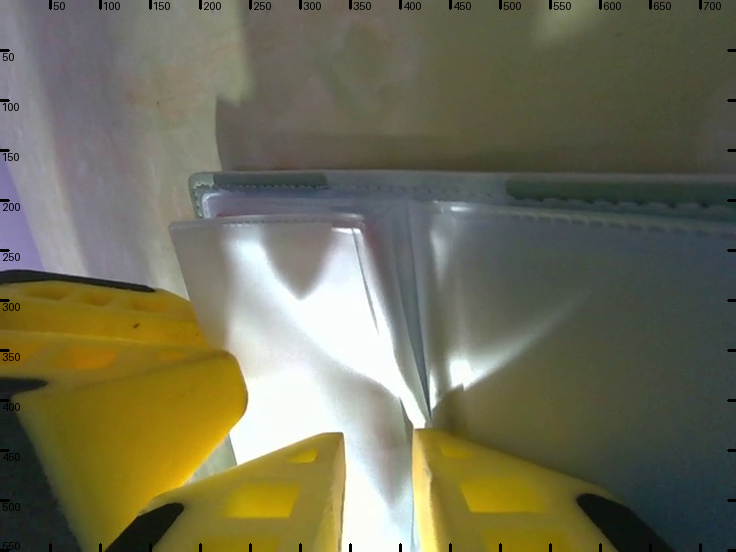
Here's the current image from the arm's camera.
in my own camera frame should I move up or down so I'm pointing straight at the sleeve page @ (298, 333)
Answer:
Up, as the camera sees it.
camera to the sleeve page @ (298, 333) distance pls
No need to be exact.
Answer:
The camera is 9 cm from the sleeve page @ (298, 333).
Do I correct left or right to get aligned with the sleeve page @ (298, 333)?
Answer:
Going by the photo, left.
